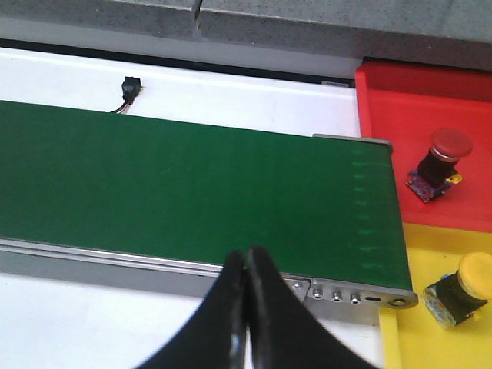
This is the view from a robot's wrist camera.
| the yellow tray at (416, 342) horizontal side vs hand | right |
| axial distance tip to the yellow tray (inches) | 6.2 |
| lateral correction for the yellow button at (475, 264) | right |
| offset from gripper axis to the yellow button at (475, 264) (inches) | 6.8 to the right, then 3.7 down |
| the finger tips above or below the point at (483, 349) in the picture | above |
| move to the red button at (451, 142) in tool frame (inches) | 7.7 to the right, then 1.1 down, then 10.2 forward |
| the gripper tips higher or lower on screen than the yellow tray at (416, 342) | higher |
